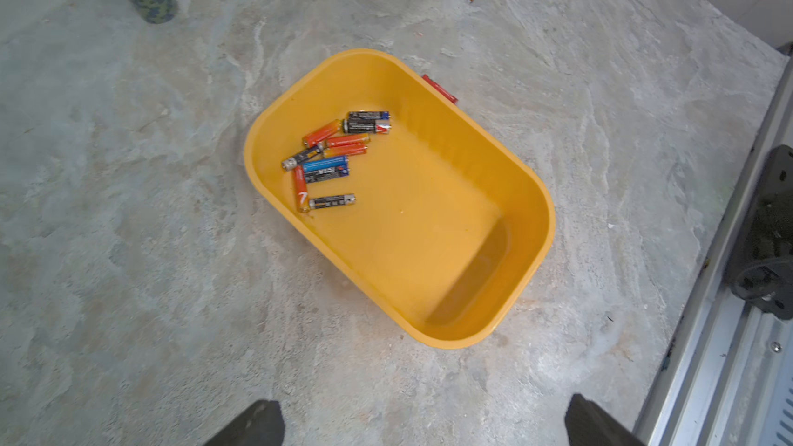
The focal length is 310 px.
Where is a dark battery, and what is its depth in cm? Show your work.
Location: (337, 200)
Opposite edges: (310, 204), (355, 198)
Apparent size = √((355 - 310)² + (204 - 198)²) = 45 px
Real size ≈ 4.2 cm
Distance from the camera = focal length · real size / apparent size = 310 · 4.2 / 45 = 28.9 cm
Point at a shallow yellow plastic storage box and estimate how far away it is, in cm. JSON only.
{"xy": [440, 240], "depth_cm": 30.4}
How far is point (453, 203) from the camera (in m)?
0.317
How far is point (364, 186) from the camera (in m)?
0.309
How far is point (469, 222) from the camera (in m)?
0.313
